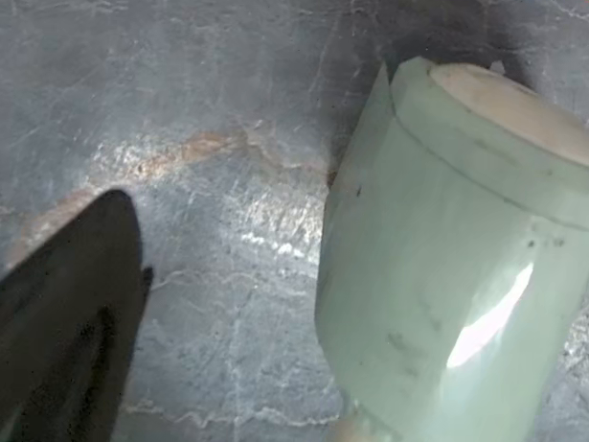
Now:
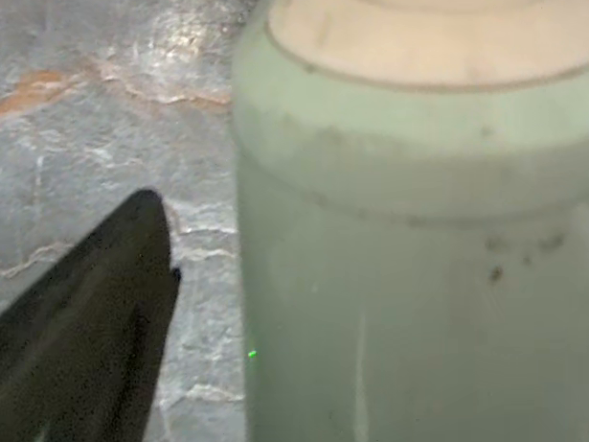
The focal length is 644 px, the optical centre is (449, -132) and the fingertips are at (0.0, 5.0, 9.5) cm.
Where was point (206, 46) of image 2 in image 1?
[322, 129]
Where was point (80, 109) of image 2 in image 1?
[227, 165]
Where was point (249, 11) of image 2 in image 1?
[358, 106]
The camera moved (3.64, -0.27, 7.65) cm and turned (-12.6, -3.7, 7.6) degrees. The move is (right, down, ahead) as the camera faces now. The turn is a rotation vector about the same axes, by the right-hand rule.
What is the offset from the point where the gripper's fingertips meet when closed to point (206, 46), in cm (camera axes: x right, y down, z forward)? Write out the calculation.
Same point in image 1: (322, 129)
Lens distortion: small
Corrected for the turn = (322, 129) rotated by (12.6, 3.7, -7.6) degrees = (395, -15)
Shift in x = 395 - 206 = 189 px
Pixels from centre = 395 - 449 = -54 px
Depth = (focal length × move right - pixels from centre × move ahead) / shift = (644 × 3.64 - (-54) × 7.65) / 189 = (2344.16 - (-413.1)) / 189 = 2757.26 / 189 = 14.6 cm
Right of the camera ≈ -5.5 cm
Down from the camera ≈ 3.8 cm
Offset = (right, down, depth) - fingertips = (-5.5, 3.8, 14.6) - (0.0, 5.0, 9.5) = (-5.5, -1.2, 5.1) cm
Would closing now pinch that exact spot? no
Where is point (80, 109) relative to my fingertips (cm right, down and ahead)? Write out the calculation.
Same point in image 1: (227, 165)
Lens distortion: small
Corrected for the turn = (227, 165) rotated by (12.6, 3.7, -7.6) degrees = (315, 25)
Shift in x = 315 - 80 = 235 px
Pixels from centre = 315 - 449 = -134 px
Depth = (focal length × move right - pixels from centre × move ahead) / shift = (644 × 3.64 - (-134) × 7.65) / 235 = (2344.16 - (-1025.1)) / 235 = 3369.26 / 235 = 14.3 cm
Right of the camera ≈ -8.2 cm
Down from the camera ≈ 5.0 cm
Offset = (right, down, depth) - fingertips = (-8.2, 5.0, 14.3) - (0.0, 5.0, 9.5) = (-8.2, 0.0, 4.8) cm
Would closing now pinch that exact spot? no
